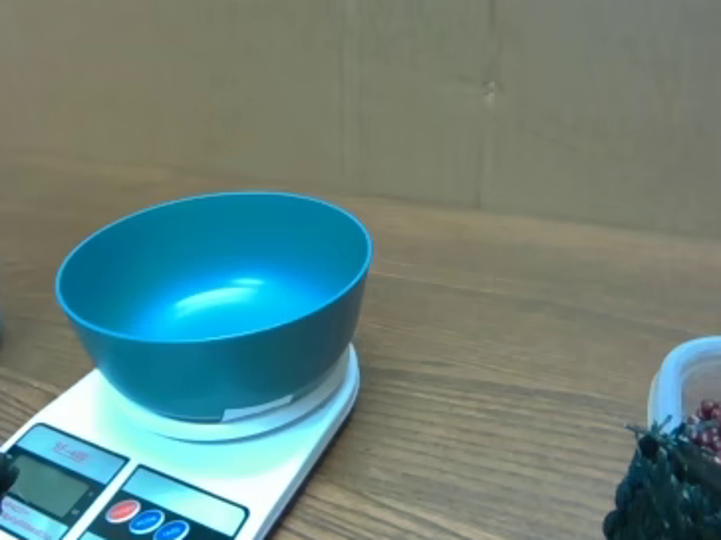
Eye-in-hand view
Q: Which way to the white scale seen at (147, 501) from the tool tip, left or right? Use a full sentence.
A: With the gripper as reference, the white scale seen at (147, 501) sits to the left.
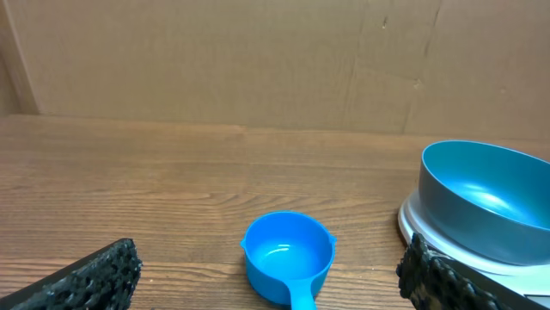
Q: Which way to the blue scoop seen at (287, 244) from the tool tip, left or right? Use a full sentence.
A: With the gripper as reference, the blue scoop seen at (287, 244) sits to the right.
